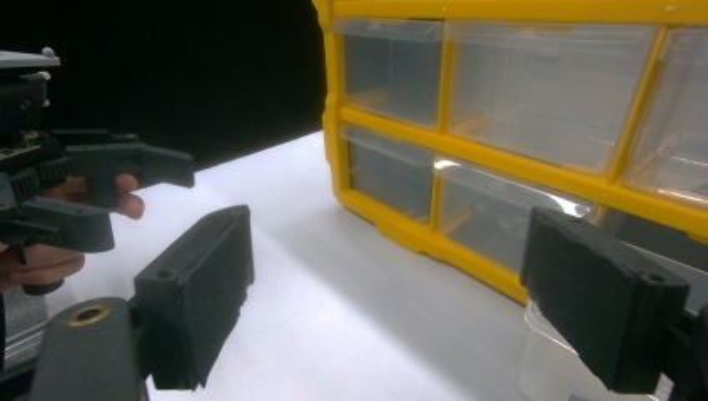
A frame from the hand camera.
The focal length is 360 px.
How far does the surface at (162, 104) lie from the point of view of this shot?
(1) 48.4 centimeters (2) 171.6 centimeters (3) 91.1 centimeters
(1) 48.4 centimeters
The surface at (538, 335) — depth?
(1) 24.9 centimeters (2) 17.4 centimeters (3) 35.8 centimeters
(2) 17.4 centimeters
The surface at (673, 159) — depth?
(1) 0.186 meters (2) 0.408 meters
(1) 0.186 meters
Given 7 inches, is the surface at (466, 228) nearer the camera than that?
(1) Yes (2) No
(2) No
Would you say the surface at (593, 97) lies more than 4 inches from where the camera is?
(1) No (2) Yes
(2) Yes
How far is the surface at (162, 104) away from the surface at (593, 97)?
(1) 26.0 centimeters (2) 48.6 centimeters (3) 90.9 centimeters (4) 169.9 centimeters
(2) 48.6 centimeters
